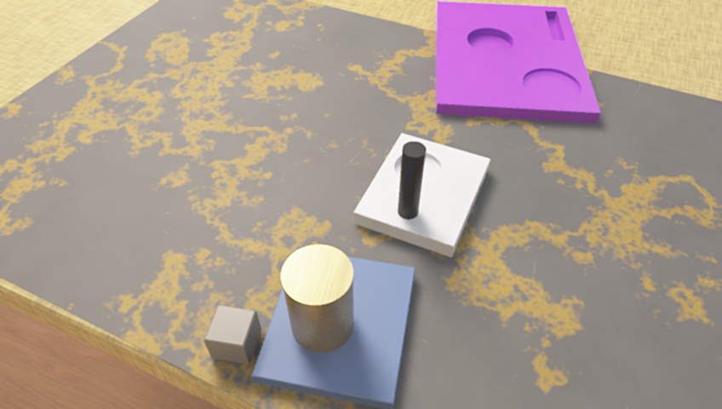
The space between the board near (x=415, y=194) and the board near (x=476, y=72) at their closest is 0.045 m.
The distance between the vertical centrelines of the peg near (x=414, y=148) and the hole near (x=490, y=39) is 0.221 m.
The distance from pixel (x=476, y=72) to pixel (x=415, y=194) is 0.173 m.
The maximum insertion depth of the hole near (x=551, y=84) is 0.003 m.
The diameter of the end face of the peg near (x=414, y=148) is 0.014 m.
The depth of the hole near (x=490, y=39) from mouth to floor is 0.008 m.
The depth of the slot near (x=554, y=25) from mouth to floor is 0.008 m.
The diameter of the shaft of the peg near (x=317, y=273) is 0.034 m.
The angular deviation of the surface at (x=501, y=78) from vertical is 90°.
